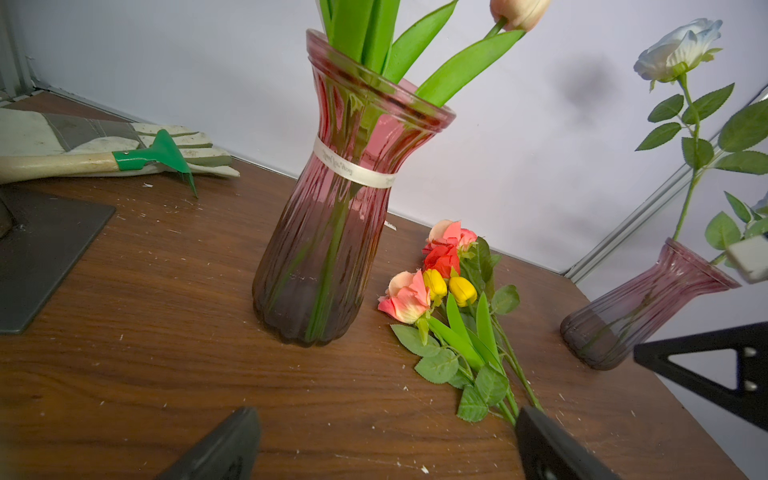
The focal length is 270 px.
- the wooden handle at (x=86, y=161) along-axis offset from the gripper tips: 223 mm
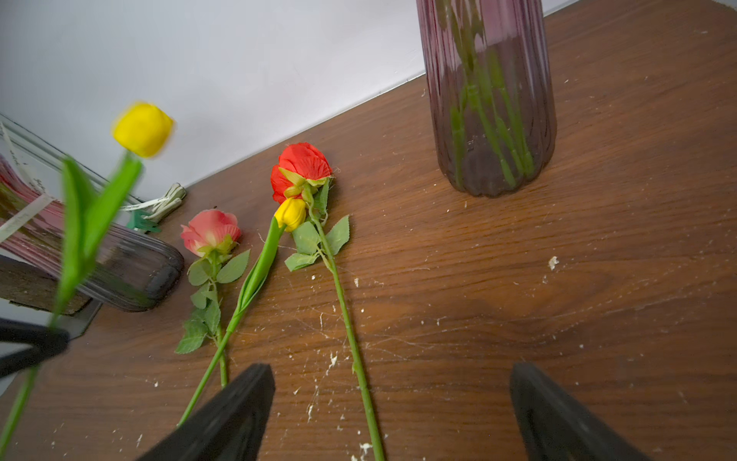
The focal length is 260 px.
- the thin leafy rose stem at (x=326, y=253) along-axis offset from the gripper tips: 184 mm
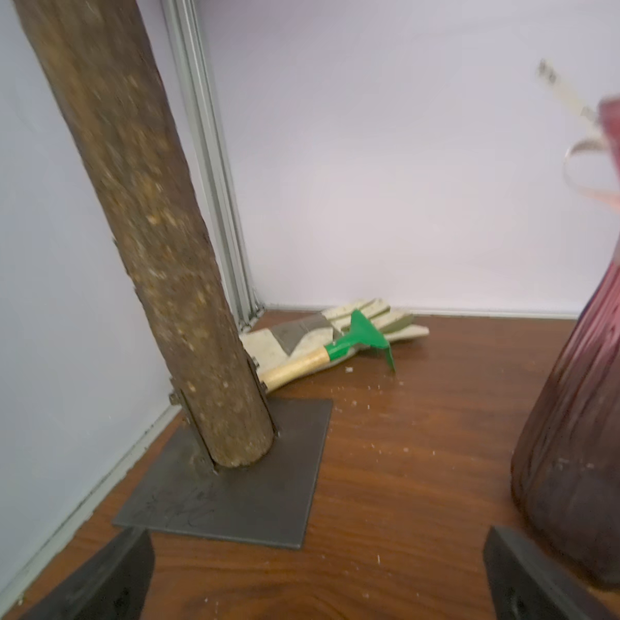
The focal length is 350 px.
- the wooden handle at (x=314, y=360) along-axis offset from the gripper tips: 257 mm
